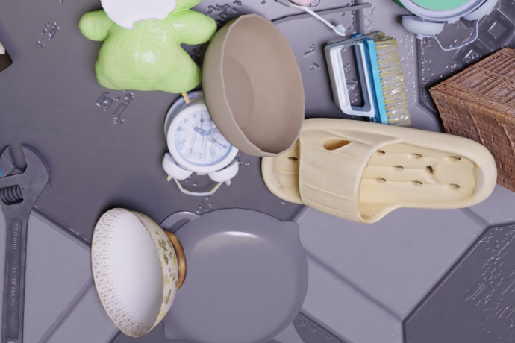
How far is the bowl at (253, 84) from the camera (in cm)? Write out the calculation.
Endpoints: (253, 13), (253, 155)
Actual span ~ 15.2 cm
Apparent span = 155 - 13 = 142 px
Focal length ~ 680 px
Depth = focal length * actual span / apparent span = 680 * 15.2 / 142 = 72.8 cm
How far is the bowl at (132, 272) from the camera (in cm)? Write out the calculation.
Endpoints: (136, 211), (136, 337)
Actual span ~ 14.5 cm
Apparent span = 337 - 211 = 126 px
Depth = focal length * actual span / apparent span = 680 * 14.5 / 126 = 78.3 cm
